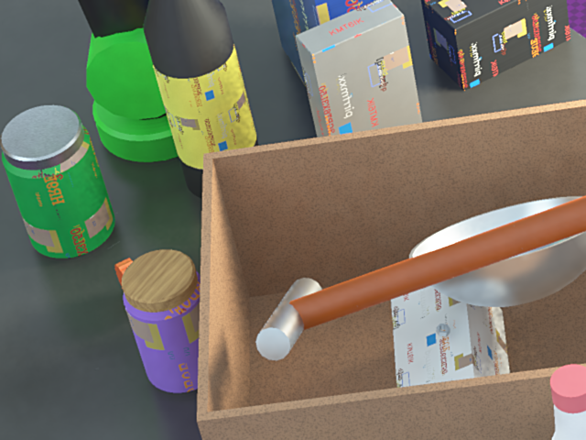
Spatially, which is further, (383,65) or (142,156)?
(142,156)

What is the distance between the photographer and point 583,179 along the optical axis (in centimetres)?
180.6

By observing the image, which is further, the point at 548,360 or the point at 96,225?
the point at 96,225

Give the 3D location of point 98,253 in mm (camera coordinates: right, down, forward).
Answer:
(-181, 31, 1978)

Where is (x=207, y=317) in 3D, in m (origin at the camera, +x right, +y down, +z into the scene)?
(-0.066, 0.076, 1.648)

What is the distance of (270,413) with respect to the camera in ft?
5.14

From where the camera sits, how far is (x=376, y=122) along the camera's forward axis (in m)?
1.91

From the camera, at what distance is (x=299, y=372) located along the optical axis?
1.82m

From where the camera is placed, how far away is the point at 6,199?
2.06 metres

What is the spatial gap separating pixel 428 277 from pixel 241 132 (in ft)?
1.31

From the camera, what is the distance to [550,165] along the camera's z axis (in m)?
1.79

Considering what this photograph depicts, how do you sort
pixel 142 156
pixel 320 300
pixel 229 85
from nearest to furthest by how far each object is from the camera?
pixel 320 300, pixel 229 85, pixel 142 156

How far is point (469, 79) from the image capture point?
204.9 centimetres

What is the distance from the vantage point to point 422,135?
5.807ft

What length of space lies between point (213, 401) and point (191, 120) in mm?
397

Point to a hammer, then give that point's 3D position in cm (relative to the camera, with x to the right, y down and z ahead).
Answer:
(413, 274), at (9.1, 4.1, 161.5)

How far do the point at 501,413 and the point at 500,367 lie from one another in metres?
0.16

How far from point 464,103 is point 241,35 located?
0.883ft
